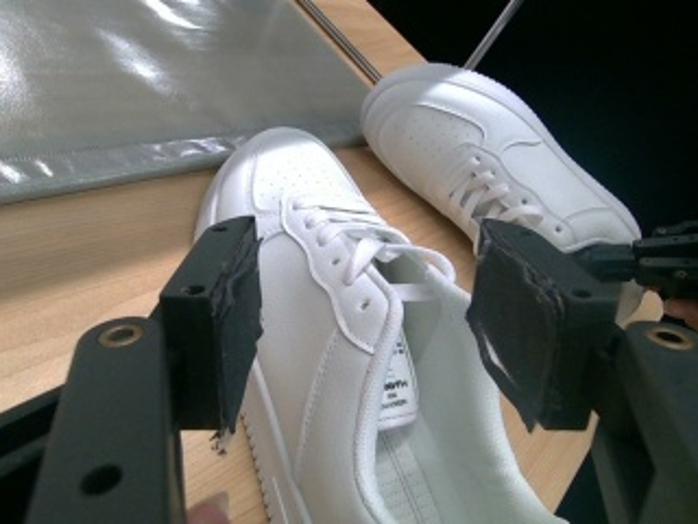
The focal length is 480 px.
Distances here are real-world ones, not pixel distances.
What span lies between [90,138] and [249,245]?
0.235 metres

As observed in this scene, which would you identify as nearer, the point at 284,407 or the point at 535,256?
the point at 535,256

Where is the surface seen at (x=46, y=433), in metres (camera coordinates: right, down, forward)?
(-0.045, 0.026, 0.069)

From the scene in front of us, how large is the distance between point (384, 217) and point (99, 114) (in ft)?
0.700

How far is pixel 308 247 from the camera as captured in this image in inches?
8.34

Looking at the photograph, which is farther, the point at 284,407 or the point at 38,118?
the point at 38,118

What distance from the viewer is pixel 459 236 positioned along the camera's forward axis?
0.414 metres

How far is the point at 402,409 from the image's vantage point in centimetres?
21.5

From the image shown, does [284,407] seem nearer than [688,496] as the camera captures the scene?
No

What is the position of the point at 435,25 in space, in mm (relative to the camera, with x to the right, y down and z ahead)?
(147, -405, 811)

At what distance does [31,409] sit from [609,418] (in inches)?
3.50

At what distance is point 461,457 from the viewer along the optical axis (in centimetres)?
21.1

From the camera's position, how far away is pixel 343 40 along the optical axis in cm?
54.2

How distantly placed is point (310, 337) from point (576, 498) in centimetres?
23.0

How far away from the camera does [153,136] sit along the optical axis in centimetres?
30.8

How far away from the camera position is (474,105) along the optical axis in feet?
1.184

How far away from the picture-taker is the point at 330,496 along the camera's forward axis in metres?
0.164

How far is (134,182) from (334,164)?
0.398 ft

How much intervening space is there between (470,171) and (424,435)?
0.692ft

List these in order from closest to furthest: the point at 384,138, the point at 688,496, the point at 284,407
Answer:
1. the point at 688,496
2. the point at 284,407
3. the point at 384,138

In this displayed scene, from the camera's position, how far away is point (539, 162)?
0.362m

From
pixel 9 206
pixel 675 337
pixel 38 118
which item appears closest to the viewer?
pixel 675 337

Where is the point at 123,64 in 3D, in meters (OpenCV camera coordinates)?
(-0.162, -0.142, 0.335)
